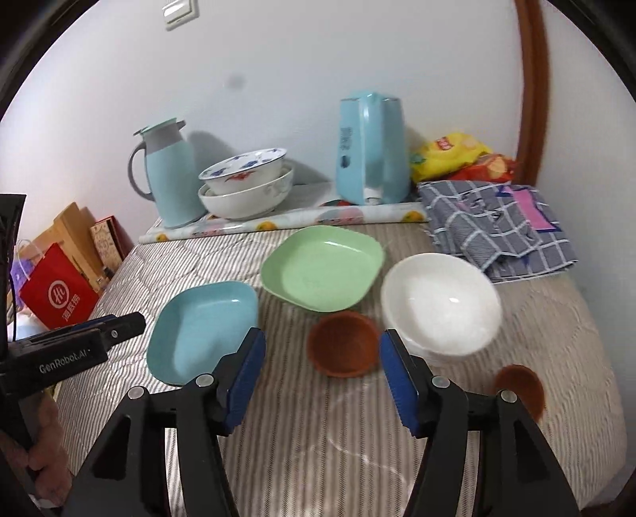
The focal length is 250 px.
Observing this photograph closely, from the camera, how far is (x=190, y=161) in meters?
0.434

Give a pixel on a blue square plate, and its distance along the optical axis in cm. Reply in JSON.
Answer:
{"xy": [202, 325], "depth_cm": 27.7}

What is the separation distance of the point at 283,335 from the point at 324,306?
5.9cm

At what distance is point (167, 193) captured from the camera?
424 mm

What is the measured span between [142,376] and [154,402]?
25.9cm

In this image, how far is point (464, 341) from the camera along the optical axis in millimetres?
207

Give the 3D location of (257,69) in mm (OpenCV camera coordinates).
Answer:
(-138, -424, 371)

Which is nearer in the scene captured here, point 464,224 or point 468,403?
point 468,403

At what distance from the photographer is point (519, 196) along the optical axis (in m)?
0.312

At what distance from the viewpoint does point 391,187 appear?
394 millimetres

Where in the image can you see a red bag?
(57,294)

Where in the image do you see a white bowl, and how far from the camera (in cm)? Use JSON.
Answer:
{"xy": [441, 302], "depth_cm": 24.5}

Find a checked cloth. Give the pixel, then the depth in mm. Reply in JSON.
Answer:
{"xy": [496, 226], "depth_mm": 307}

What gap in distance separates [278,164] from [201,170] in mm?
263

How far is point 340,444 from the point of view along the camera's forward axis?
0.576 feet

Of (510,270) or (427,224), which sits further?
(427,224)

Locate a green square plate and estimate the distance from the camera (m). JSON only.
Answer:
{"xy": [322, 268], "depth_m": 0.335}

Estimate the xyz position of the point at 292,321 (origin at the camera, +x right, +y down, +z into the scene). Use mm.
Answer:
(-35, 59, 279)

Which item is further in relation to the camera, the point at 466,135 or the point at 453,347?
the point at 466,135

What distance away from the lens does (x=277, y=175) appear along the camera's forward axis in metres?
0.423

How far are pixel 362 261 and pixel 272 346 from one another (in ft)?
0.524

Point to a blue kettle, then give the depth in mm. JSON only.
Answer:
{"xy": [371, 149], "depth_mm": 306}

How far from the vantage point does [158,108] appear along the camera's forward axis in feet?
1.320
